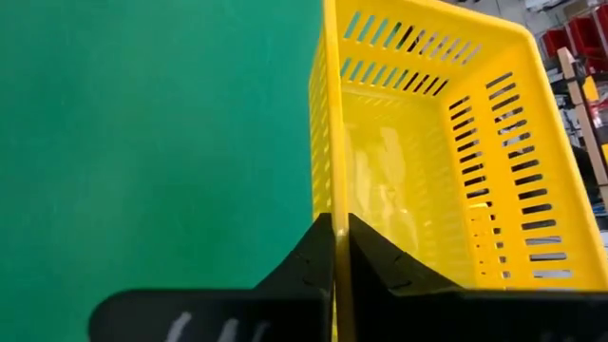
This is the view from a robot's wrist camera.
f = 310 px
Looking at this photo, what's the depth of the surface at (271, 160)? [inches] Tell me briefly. Maybe 11.0 inches.
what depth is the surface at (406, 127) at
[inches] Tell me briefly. 7.3 inches.
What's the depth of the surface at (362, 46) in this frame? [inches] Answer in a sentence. It's 6.2 inches away.
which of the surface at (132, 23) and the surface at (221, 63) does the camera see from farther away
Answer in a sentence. I think the surface at (221, 63).
